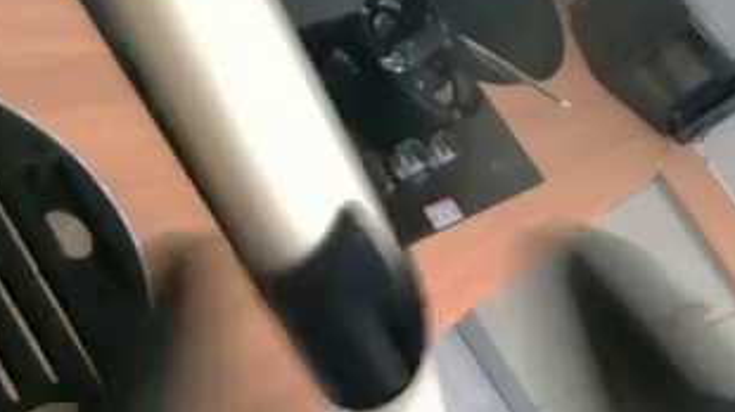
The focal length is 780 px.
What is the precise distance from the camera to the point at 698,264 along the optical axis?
156.9 cm

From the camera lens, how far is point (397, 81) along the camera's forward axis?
87.6 centimetres

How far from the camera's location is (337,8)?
3.243 ft

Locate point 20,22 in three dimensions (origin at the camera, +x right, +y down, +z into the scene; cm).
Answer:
(-26.1, -13.7, 57.4)

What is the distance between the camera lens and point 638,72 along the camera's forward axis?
173.3 cm

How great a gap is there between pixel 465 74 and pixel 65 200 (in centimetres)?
83.2

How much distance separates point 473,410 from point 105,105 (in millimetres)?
1655

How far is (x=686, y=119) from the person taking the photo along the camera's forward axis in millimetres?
1824

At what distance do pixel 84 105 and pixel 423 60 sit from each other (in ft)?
1.448

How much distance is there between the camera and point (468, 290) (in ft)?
2.784

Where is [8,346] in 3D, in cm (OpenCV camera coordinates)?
(-10.3, 4.0, 21.1)

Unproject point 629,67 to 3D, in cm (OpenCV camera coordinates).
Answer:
(55.9, -29.5, 172.1)

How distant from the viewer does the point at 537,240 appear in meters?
1.056

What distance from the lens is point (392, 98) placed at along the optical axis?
92.4cm

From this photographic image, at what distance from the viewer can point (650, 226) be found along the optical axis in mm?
1564

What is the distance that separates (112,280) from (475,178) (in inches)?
30.72
